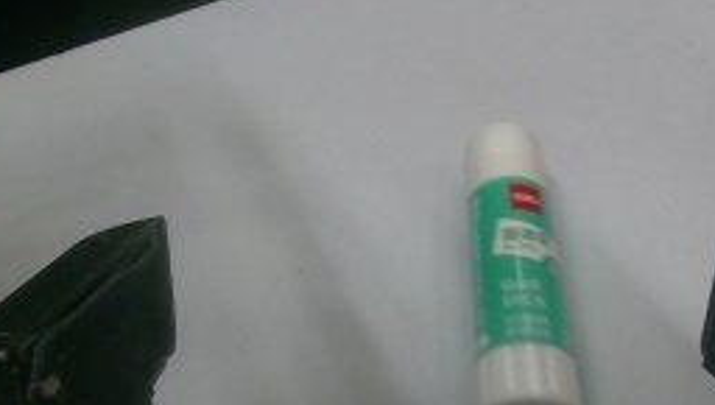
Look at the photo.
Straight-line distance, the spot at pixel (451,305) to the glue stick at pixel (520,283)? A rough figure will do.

~3cm

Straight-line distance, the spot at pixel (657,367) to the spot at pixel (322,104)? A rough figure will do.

~16cm

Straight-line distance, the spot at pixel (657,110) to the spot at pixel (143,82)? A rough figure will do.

~23cm

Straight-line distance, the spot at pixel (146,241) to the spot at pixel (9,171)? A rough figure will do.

~22cm

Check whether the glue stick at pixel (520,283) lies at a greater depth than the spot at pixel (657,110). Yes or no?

no

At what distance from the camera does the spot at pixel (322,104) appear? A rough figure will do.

~26cm

